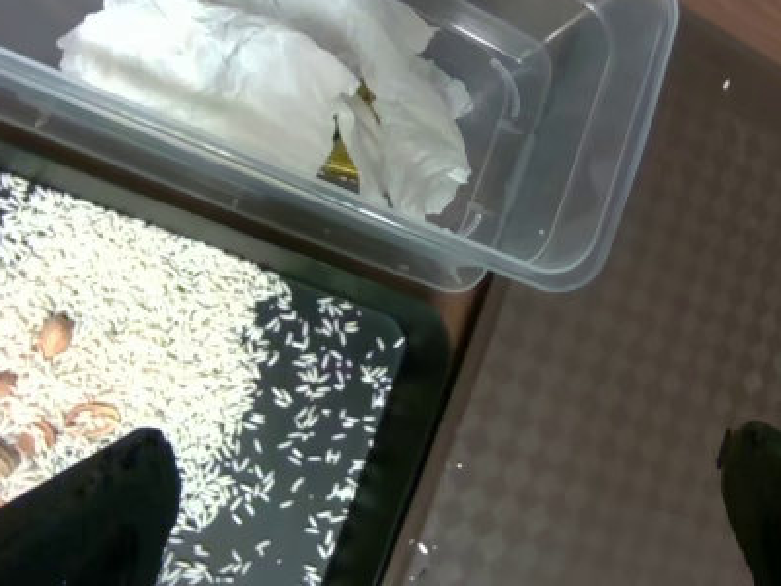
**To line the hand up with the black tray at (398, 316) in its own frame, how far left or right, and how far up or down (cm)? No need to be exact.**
left by 2, then down by 9

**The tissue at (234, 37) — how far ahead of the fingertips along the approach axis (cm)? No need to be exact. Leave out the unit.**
16

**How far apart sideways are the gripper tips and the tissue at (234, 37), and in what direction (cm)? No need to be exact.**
left by 7

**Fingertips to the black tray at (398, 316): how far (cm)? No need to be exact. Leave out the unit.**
20

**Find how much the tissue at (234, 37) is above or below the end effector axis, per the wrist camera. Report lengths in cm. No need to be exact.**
up by 4

